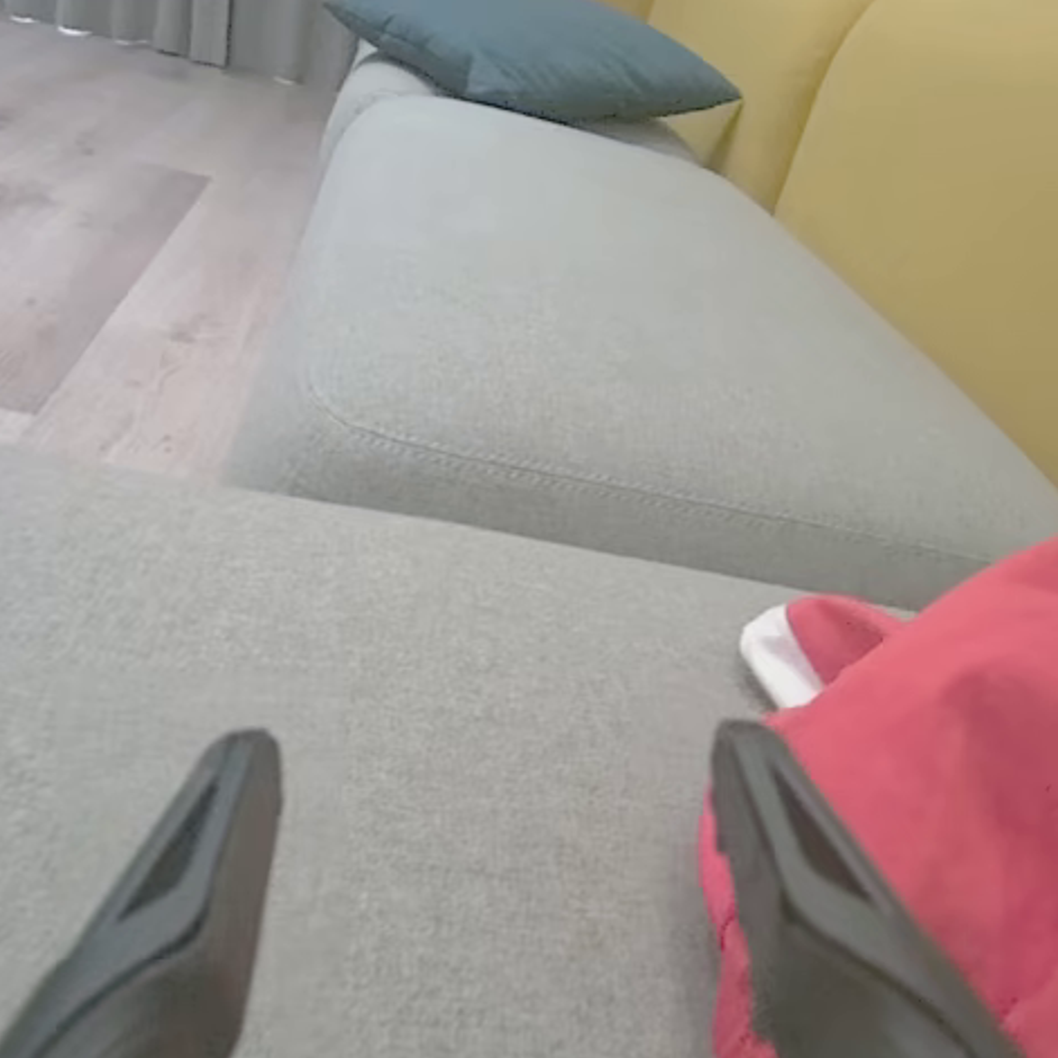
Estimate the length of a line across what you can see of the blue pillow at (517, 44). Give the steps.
True span ~ 64.7 cm
Edges: (329, 0), (738, 97)
Span in pixels = sqrt((738 - 329)**2 + (97 - 0)**2) = 420 px
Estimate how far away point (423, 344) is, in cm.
65.3
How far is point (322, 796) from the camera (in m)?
0.282
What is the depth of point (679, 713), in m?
0.349
